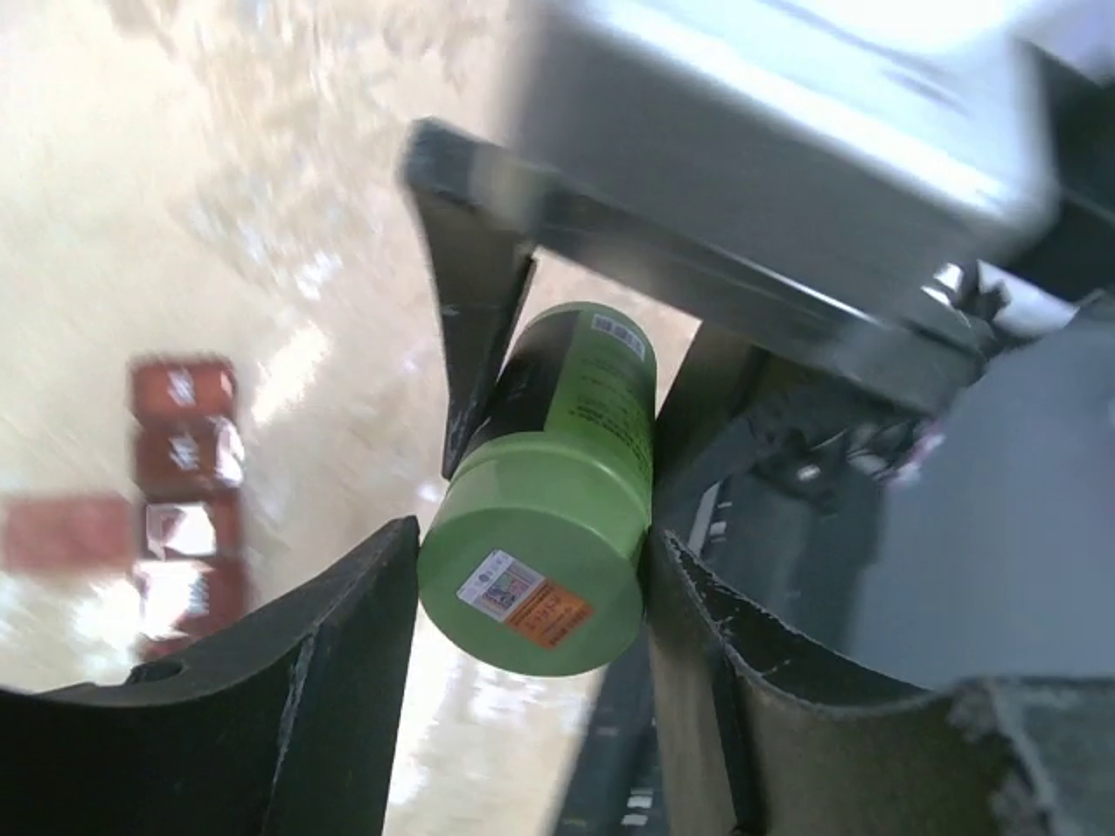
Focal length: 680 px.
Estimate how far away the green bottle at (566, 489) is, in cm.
14.9
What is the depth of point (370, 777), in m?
0.102
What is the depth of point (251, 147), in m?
0.355
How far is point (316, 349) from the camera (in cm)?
33.8
